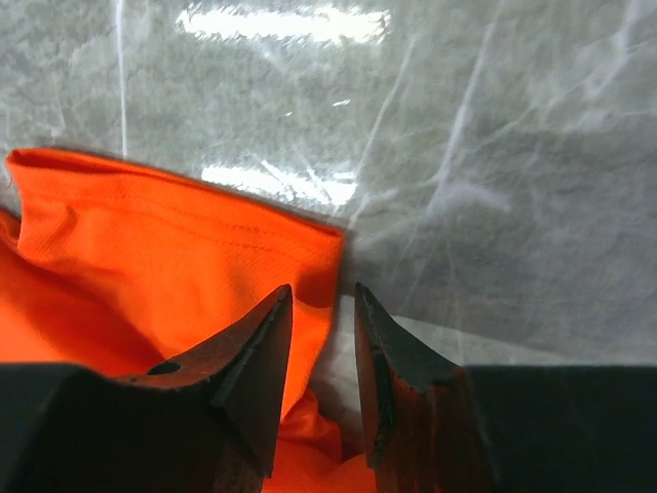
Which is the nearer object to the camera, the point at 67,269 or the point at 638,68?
the point at 638,68

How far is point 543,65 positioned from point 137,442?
4.37 inches

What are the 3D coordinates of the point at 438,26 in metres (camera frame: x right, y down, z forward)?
(0.026, -0.055, 0.101)

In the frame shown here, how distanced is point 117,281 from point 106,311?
0.02m

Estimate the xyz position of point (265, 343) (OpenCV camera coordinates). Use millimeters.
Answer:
(-17, 23, 94)

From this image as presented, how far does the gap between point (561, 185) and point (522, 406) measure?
0.309ft

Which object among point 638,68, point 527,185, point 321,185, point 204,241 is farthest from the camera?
point 204,241

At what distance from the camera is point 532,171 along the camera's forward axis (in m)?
0.11

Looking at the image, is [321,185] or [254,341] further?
[321,185]

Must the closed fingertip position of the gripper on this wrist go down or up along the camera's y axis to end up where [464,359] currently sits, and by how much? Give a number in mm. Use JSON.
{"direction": "down", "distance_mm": 24}

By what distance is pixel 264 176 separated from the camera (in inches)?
5.55

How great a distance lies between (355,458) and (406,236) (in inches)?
4.56

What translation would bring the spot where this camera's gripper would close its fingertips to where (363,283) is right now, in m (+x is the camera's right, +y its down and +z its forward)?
(0.015, -0.004, -0.002)

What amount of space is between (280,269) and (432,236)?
5.8cm

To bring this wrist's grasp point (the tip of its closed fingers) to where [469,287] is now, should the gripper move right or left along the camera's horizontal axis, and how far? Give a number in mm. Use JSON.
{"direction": "right", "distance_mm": 49}

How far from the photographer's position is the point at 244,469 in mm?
79

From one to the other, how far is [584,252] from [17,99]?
0.22 metres

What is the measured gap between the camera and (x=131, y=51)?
0.449 ft

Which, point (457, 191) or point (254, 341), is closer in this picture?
point (254, 341)

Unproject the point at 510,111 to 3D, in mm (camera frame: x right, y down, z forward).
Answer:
(45, -35, 105)

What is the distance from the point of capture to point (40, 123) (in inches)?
6.65

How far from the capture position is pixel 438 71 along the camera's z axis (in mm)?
106

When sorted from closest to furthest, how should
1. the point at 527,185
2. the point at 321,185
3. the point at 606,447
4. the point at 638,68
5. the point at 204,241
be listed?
the point at 606,447 → the point at 638,68 → the point at 527,185 → the point at 321,185 → the point at 204,241

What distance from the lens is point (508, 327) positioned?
0.14 metres

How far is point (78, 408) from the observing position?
33 millimetres

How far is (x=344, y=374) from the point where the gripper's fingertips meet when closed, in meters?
0.05

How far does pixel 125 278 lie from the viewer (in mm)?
189
